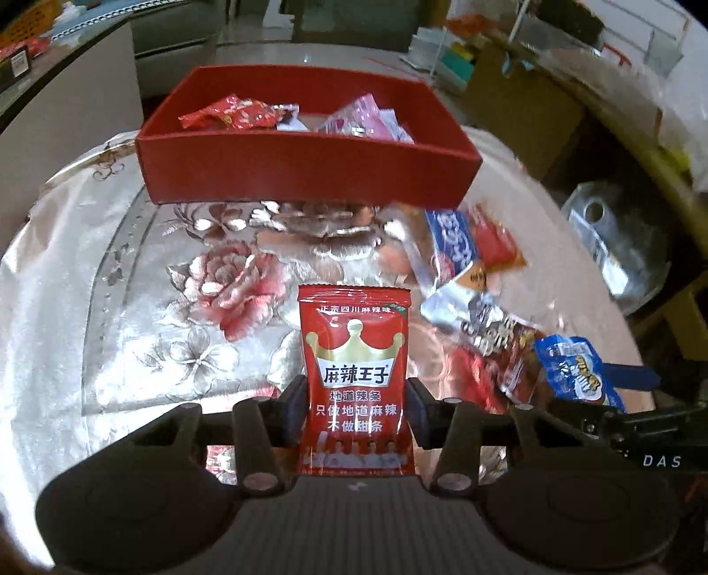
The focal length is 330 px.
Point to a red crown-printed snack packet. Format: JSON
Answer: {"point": [354, 354]}
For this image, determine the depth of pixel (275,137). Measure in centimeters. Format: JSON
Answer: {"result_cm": 20.8}
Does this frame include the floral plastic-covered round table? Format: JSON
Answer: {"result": true}
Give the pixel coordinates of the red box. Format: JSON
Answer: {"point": [305, 166]}
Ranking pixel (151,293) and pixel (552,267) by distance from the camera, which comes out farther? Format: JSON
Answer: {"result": "pixel (552,267)"}
